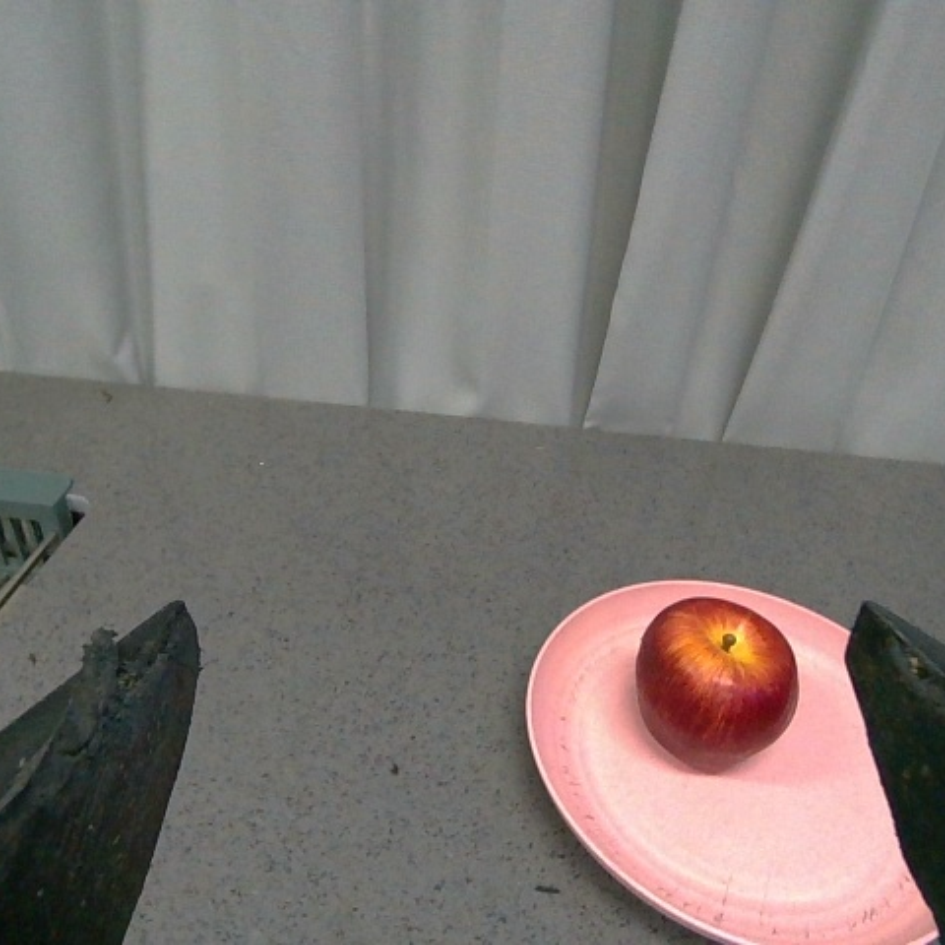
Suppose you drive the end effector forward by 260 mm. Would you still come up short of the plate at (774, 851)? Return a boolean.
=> false
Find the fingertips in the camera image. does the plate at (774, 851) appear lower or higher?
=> lower
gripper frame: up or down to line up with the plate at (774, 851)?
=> down
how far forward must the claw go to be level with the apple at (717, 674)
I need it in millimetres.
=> approximately 200 mm
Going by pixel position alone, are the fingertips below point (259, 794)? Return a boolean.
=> false
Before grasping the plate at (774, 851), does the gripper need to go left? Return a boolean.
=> false
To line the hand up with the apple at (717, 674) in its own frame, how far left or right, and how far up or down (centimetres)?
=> right: 12.1 cm; down: 20.0 cm
